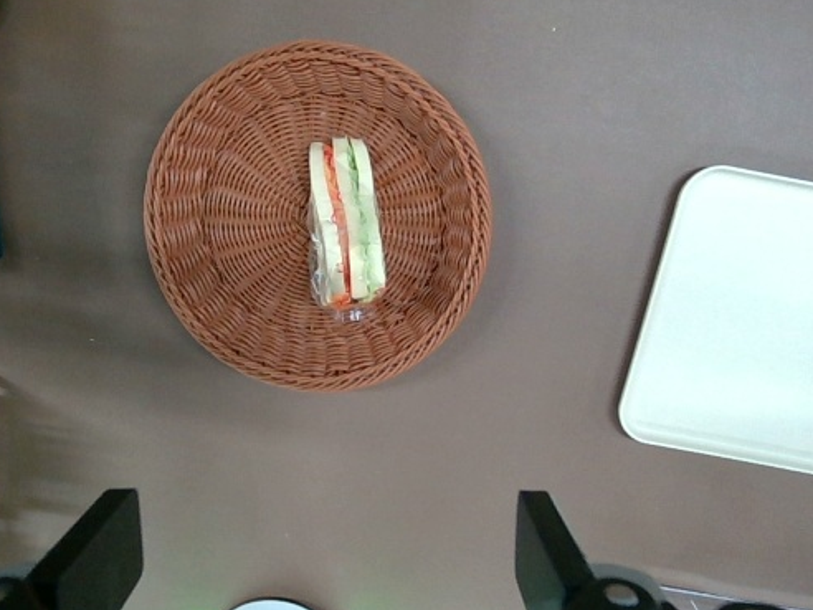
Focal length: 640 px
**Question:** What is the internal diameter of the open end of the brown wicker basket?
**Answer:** 28 cm

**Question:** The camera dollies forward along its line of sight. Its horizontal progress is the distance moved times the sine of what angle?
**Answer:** 13 deg

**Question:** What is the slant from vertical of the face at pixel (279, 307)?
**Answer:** 78 deg

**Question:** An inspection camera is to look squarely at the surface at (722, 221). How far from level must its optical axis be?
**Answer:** 90 deg

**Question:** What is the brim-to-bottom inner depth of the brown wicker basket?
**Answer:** 5 cm

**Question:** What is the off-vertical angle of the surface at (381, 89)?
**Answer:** 32 deg

